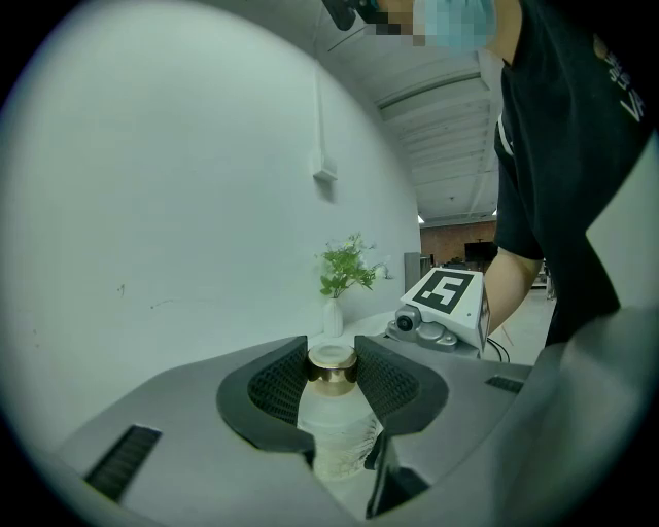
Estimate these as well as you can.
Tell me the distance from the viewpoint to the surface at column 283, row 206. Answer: In this image, the depth of the surface at column 283, row 206 is roughly 42.8cm.
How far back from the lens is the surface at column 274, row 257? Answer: The surface at column 274, row 257 sits 40.3cm from the camera.
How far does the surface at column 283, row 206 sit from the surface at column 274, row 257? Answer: From the surface at column 274, row 257 to the surface at column 283, row 206 it is 15.5cm.
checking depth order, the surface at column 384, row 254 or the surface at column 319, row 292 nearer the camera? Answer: Measured from the camera, the closer of the surface at column 384, row 254 and the surface at column 319, row 292 is the surface at column 319, row 292.
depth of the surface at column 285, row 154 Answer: Along the camera's viewing axis, the surface at column 285, row 154 is 43.2cm out.
